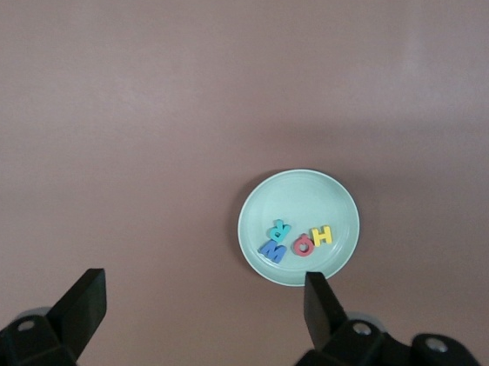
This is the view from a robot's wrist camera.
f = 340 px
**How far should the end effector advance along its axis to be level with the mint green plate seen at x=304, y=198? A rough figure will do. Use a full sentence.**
The axial distance from the jaws to the mint green plate seen at x=304, y=198 is 0.40 m.

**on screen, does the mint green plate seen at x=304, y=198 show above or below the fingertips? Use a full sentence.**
The mint green plate seen at x=304, y=198 appears above the fingertips in the photo.

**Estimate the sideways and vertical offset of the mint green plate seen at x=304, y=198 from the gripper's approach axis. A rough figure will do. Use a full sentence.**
It's 0.14 m to the right and 0.04 m down in the gripper's frame.

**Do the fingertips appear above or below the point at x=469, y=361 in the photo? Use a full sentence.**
The fingertips appear above the point at x=469, y=361 in the photo.

